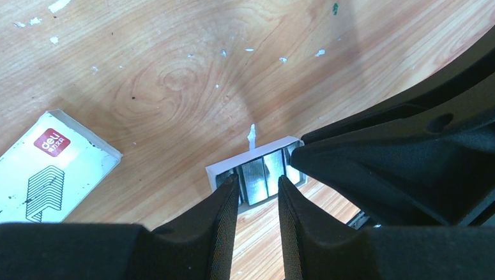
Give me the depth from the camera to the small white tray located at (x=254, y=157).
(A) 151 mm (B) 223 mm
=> (A)
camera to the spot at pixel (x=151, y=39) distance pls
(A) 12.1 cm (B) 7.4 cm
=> (A)
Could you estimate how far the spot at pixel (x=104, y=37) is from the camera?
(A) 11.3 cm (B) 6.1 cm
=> (A)
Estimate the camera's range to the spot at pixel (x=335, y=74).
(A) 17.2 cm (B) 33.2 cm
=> (A)
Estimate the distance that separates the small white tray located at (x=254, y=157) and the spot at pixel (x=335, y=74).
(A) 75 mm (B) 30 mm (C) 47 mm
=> (A)
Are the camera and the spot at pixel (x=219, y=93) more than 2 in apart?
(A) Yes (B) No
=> (A)
